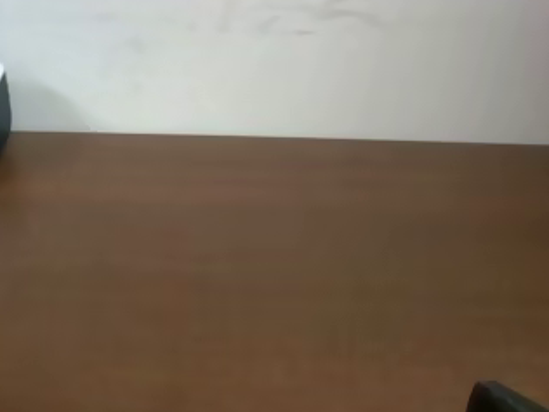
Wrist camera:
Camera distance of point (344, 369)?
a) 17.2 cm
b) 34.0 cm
b)
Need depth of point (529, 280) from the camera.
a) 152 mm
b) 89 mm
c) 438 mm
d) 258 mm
c)
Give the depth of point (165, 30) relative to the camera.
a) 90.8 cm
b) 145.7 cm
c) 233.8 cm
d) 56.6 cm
d)
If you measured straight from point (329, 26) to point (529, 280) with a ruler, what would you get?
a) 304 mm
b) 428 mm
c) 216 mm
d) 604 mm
a)
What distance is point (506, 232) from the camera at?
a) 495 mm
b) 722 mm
a)
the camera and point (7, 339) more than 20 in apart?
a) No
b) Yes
a)
